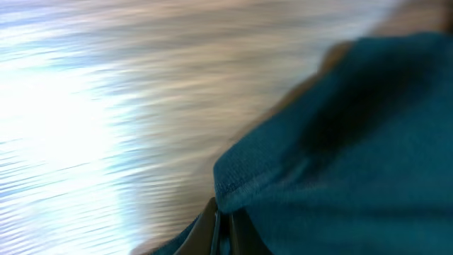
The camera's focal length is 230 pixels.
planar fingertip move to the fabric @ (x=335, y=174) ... right: 0.051 m, up: 0.007 m
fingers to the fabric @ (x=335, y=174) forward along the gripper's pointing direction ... 0.015 m
